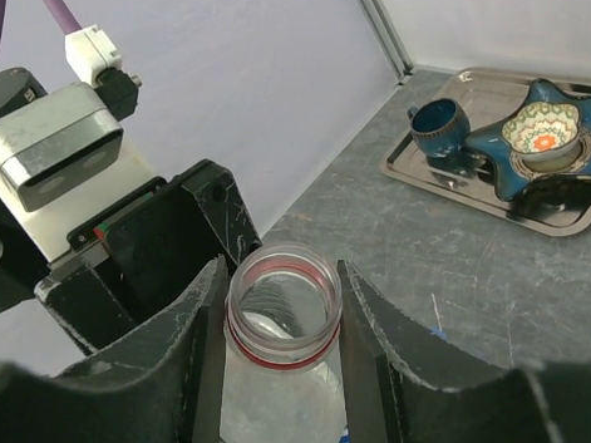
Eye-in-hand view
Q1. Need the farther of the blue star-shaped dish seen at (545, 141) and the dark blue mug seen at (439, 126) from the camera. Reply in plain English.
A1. Between the blue star-shaped dish seen at (545, 141) and the dark blue mug seen at (439, 126), the one lying at greater depth is the dark blue mug.

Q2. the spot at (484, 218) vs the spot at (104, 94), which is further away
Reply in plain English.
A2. Of the two, the spot at (484, 218) and the spot at (104, 94), the farther is the spot at (484, 218).

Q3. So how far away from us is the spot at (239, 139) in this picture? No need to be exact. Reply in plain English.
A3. Measured from the camera, the spot at (239, 139) is 88 cm away.

